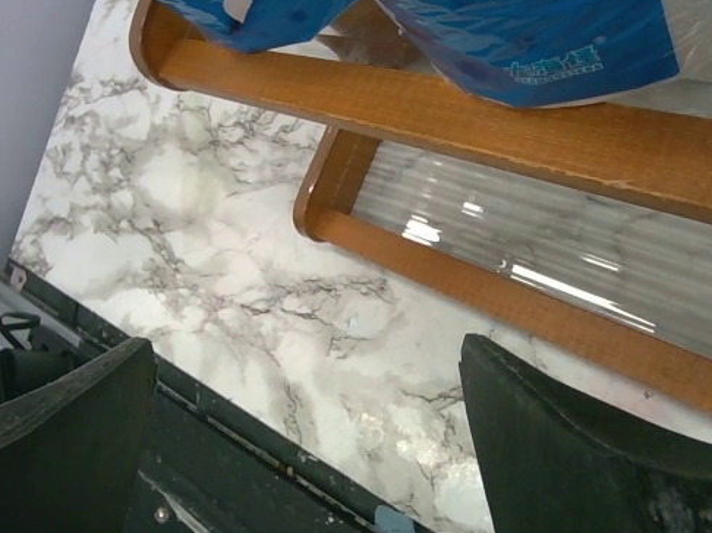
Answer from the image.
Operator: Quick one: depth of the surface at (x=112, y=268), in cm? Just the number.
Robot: 53.7
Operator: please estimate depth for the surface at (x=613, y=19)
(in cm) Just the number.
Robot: 11.1
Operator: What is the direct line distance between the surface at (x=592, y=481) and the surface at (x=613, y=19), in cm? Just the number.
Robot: 8.4
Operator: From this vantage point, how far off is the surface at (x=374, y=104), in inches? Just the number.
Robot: 7.0
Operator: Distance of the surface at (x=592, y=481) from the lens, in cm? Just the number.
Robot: 7.6
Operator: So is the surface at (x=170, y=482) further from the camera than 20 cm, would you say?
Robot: Yes.
